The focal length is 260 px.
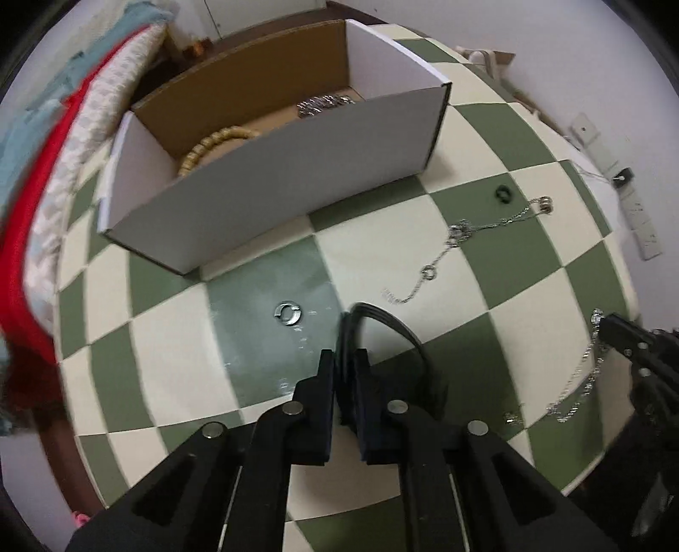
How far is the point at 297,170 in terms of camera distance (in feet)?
0.362

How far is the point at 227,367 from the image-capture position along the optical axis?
13.3 centimetres

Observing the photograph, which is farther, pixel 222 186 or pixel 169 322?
pixel 169 322

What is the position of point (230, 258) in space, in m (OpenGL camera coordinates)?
(-0.067, 0.018, -0.148)

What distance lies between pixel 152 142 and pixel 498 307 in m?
0.263

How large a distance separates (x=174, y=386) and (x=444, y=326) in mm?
165

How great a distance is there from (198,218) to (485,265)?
0.514ft

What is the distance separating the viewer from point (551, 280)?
13.0 centimetres

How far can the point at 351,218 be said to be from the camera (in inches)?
5.81

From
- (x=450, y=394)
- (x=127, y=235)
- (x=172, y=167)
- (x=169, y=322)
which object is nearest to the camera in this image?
(x=127, y=235)

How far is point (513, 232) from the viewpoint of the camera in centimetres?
13.9

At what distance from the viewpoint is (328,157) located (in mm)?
111

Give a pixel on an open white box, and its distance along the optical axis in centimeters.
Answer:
[272,183], 11.2 centimeters

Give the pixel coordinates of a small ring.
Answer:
(287, 314)

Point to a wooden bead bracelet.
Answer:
(206, 142)

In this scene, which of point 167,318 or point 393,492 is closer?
point 393,492

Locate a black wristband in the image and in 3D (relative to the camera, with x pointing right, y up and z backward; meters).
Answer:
[384, 325], at (0.022, -0.019, -0.132)

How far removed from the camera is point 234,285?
0.143 m

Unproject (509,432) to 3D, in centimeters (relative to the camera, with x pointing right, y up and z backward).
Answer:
(9.8, -8.4, -11.1)

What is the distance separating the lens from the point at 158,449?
0.396 ft

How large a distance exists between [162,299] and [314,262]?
0.353 feet
